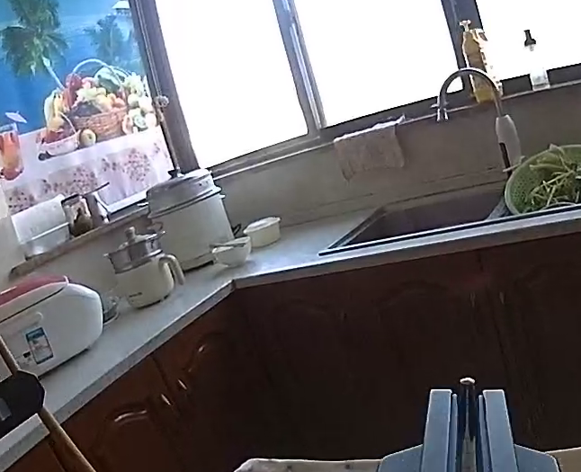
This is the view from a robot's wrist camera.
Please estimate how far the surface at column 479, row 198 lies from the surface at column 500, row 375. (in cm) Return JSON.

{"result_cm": 53.9}

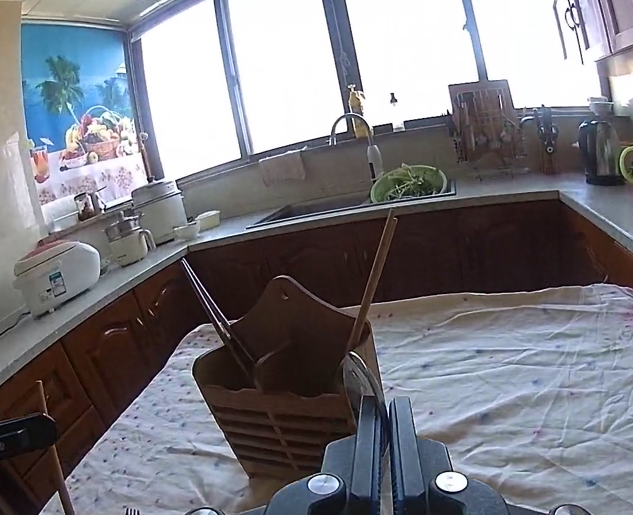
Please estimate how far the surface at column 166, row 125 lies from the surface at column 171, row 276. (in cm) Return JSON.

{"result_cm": 128.8}

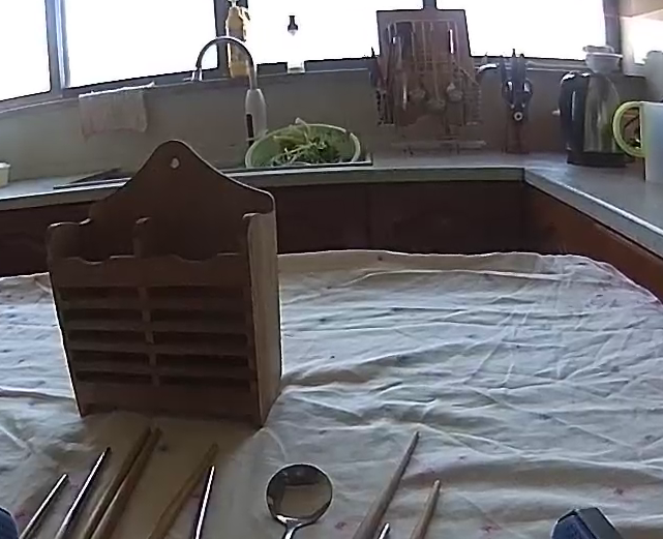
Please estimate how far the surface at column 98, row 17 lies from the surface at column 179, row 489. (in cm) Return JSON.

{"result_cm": 215.7}

